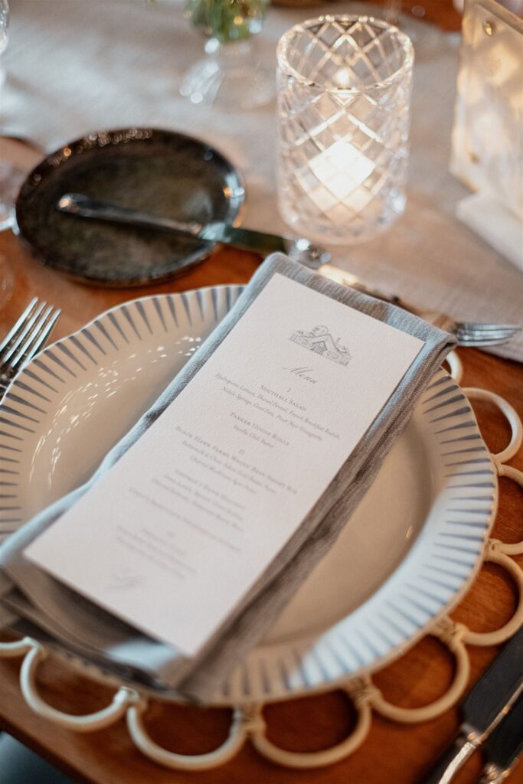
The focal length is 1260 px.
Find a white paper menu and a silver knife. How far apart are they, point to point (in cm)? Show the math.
White paper menu: at (228, 465), depth ≈ 65.8 cm
Silver knife: at (195, 228), depth ≈ 83.1 cm
Offset in the image plane ≈ 14.9 cm
Depth offset = 83.1 − 65.8 = 17.3 cm
Total distance = √(offset in the image plane² + depth offset²) = √(14.9² + 17.3²) = 22.8 cm
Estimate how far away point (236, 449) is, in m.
0.664
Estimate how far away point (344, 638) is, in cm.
61.3
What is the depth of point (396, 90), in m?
0.774
